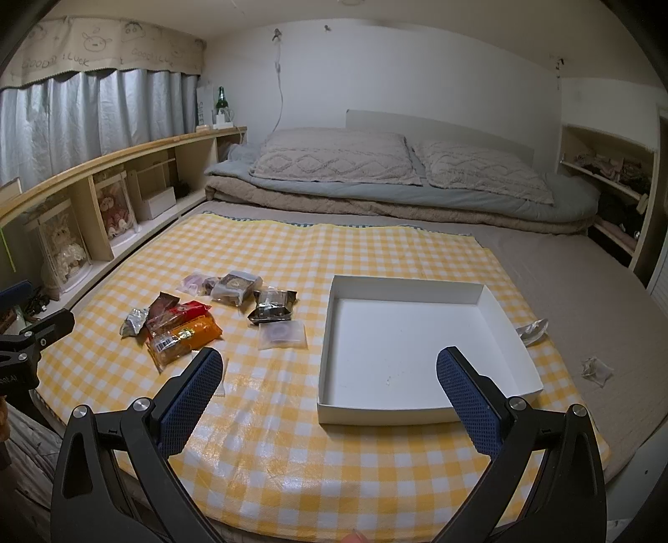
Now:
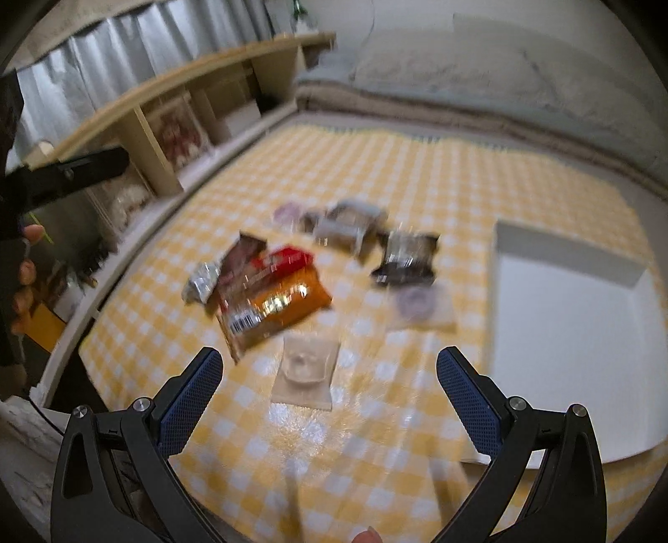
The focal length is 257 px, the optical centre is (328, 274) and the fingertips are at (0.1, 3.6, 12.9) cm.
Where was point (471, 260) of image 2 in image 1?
[320, 306]
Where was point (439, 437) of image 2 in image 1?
[299, 409]
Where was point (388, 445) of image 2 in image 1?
[265, 415]
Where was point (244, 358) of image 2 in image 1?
[165, 369]
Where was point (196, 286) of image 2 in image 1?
[131, 323]
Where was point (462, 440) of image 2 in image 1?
[317, 410]
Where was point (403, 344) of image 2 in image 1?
[270, 356]
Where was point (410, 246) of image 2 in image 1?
[274, 297]
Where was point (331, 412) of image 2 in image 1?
[224, 397]
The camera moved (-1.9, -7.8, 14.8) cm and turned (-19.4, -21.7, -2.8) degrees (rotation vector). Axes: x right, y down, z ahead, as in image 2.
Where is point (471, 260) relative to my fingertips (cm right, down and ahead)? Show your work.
Same point in image 1: (320, 306)
Lens distortion: too large to triangulate
Depth: about 29.4 cm
Right of the camera: about 18.5 cm
Down from the camera: about -1.8 cm
Offset = (right, down, depth) - fingertips = (18.5, -1.8, 29.4) - (0.1, 3.6, 12.9) = (18.4, -5.4, 16.5) cm
Between the fingers? no
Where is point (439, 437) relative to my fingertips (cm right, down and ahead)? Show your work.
Same point in image 1: (299, 409)
Lens distortion: too large to triangulate
Depth: about 17.5 cm
Right of the camera: about 9.7 cm
Down from the camera: about 14.3 cm
Offset = (right, down, depth) - fingertips = (9.7, 14.3, 17.5) - (0.1, 3.6, 12.9) = (9.6, 10.7, 4.6) cm
Between the fingers? no
